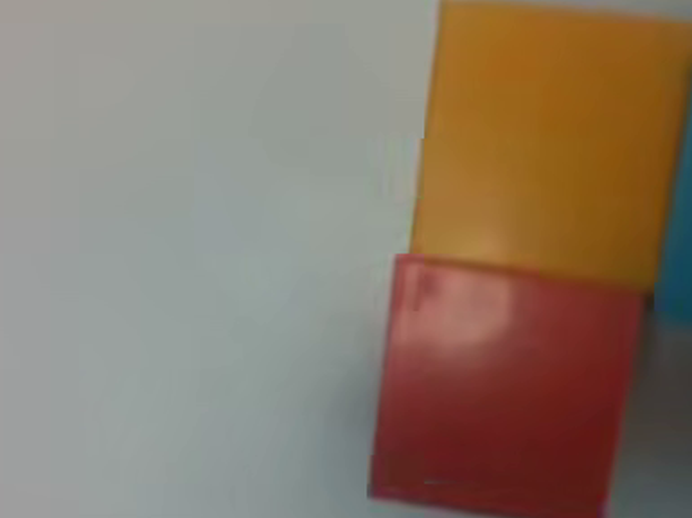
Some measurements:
The red block is approximately 3.8 cm in width.
To grasp the matte orange cube at (558, 107), the gripper must open about 3.9 cm.
